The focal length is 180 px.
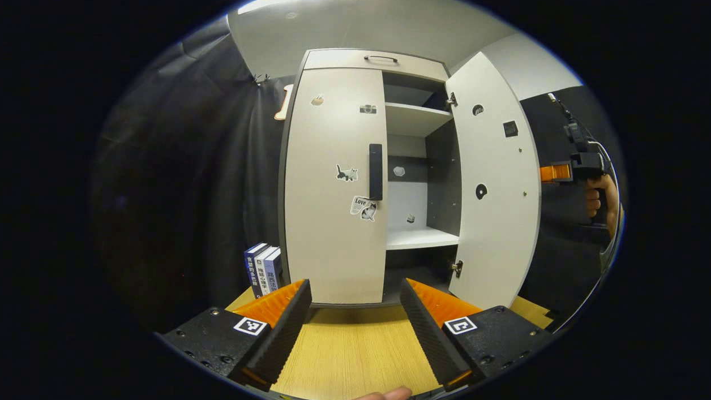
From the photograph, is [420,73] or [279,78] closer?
[420,73]

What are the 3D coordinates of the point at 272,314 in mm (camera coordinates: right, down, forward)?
(-51, 79, 81)

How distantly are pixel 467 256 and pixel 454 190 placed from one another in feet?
0.78

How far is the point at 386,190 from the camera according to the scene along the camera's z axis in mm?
416

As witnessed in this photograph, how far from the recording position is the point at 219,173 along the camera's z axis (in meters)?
0.61

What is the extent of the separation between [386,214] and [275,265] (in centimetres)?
38.1

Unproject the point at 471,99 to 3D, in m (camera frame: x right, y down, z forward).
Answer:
(0.320, -0.317, 0.350)

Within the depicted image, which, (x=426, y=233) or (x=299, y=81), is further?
(x=426, y=233)

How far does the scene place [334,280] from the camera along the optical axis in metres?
0.42

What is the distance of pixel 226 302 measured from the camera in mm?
526

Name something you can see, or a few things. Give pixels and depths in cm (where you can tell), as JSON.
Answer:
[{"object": "shelves", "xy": [418, 237], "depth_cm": 52.6}, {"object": "wooden table", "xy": [345, 347]}, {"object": "black vertical handle", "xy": [376, 172], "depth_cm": 38.3}, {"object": "pale shoe cabinet", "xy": [345, 59]}]

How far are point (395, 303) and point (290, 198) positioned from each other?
439 mm

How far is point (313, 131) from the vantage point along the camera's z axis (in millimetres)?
402

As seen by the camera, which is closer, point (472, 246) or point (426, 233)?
point (472, 246)

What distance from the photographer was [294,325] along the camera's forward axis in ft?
0.28

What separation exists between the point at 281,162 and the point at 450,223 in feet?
1.80

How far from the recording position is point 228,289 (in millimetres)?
571

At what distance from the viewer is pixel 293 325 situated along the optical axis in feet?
0.28
